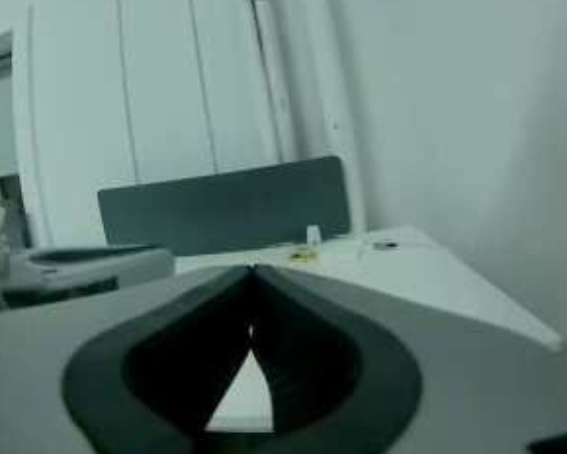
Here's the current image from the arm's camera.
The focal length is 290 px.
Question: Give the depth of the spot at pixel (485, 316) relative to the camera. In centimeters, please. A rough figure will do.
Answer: That's 46 cm.

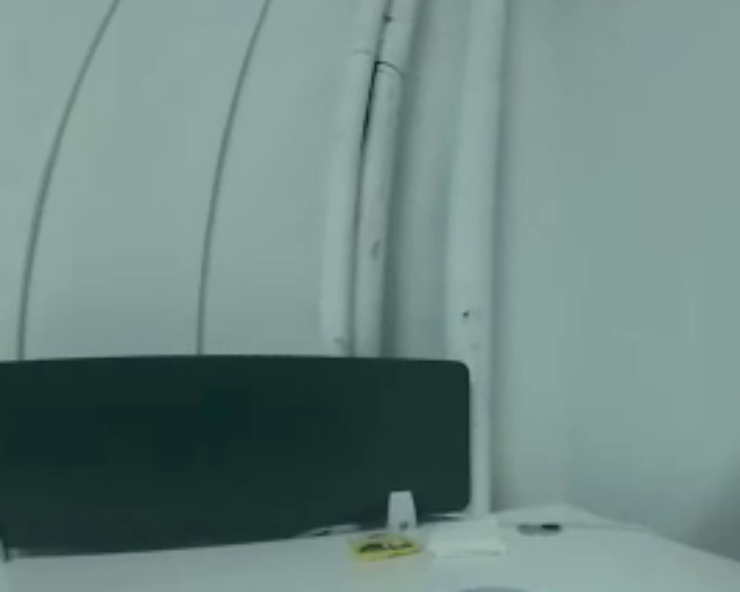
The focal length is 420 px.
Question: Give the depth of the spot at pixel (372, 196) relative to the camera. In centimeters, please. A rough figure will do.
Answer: That's 76 cm.

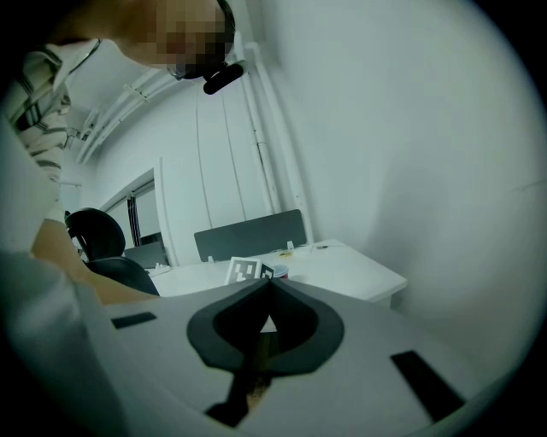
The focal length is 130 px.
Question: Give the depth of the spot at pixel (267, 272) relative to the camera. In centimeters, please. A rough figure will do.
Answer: That's 26 cm.

